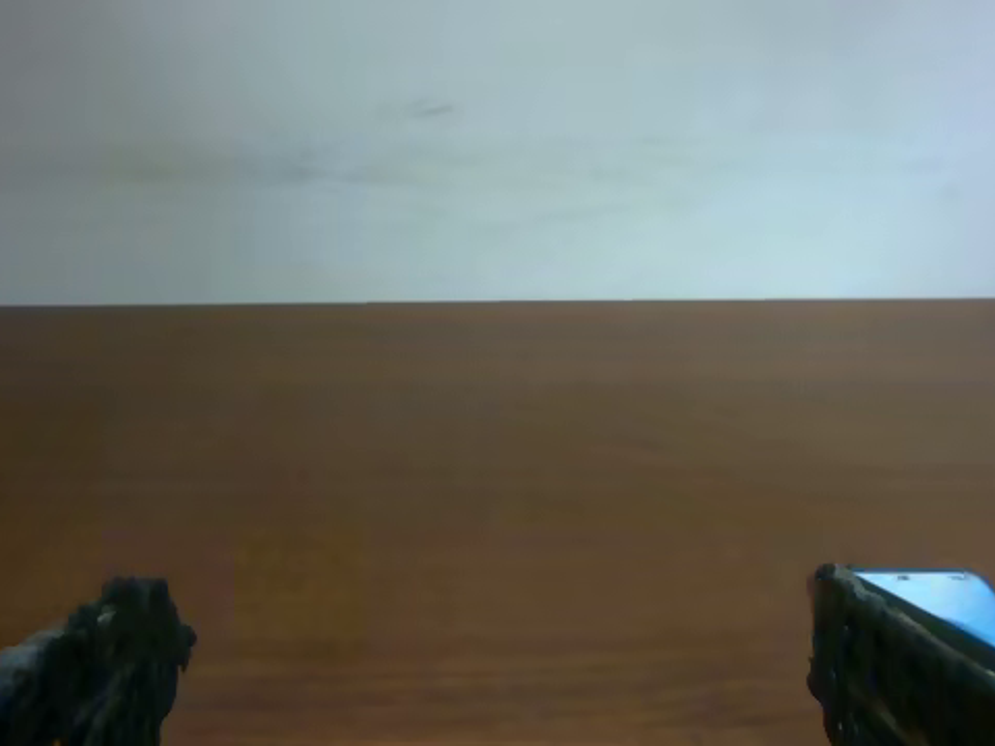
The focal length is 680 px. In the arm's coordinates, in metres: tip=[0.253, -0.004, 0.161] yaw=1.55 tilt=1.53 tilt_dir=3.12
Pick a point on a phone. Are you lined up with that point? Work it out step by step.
Phone: at (952, 593)
Going straight down, the gripper lands: below the image
Error right in the image ~ 0.206 m
Error up in the image ~ 0.152 m
Image right, in the arm's axes = (cos(yaw), sin(yaw)) = (cos(1.55), sin(1.55)) = (0.021, 1.000)
Image up, in the arm's axes = (-sin(yaw), cos(yaw)) = (-1.000, 0.021)
Move = error right * image right + error up * image up = 0.206 * (0.021, 1.000) + 0.152 * (-1.000, 0.021) = (-0.148, 0.209) m
Goal = tip + move = (0.253, -0.004) + (-0.148, 0.209) = (0.105, 0.205) m
Length of the move = sqrt((-0.148)**2 + 0.209**2) = 0.256 m
Lined up (within 0.02 m)? 0.256 >= 0.02, so no
